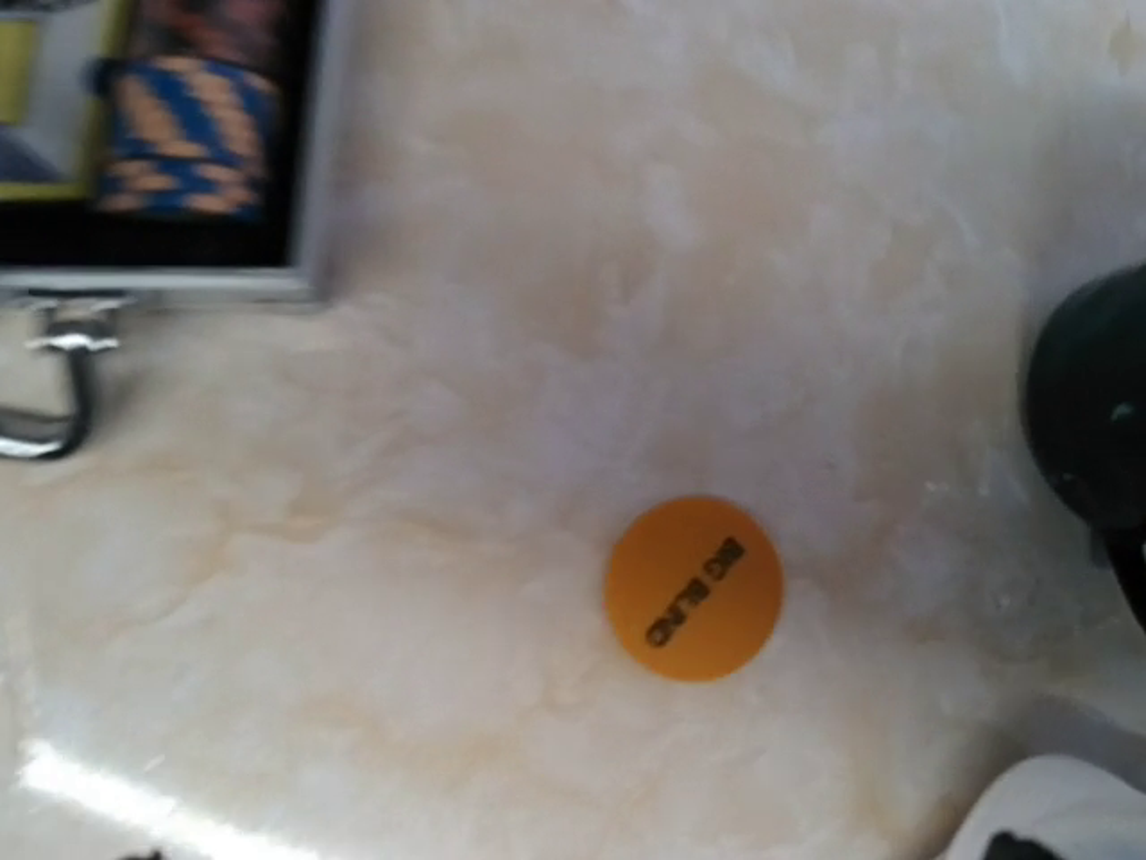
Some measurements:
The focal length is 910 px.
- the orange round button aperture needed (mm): 48
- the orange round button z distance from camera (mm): 236
